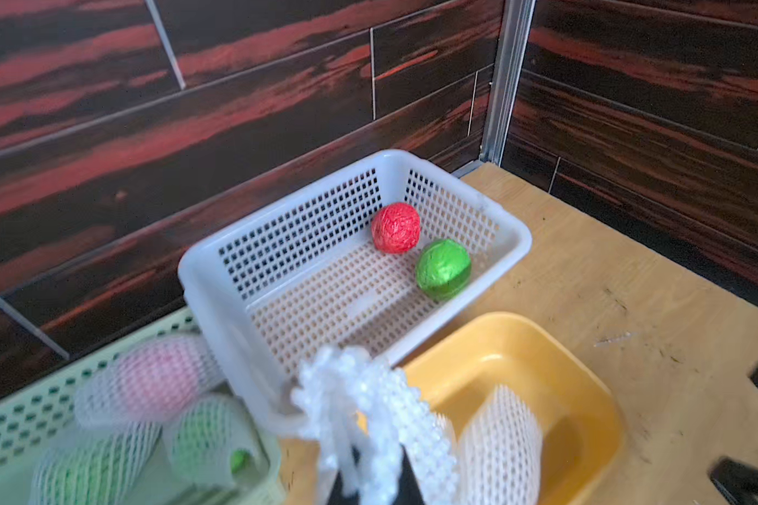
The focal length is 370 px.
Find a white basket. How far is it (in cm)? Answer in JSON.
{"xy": [291, 283], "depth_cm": 51.3}
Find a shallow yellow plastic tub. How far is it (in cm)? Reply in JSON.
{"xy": [499, 350], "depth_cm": 41.8}
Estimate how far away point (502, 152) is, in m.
0.692
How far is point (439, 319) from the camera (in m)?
0.349
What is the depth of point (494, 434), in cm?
31.5
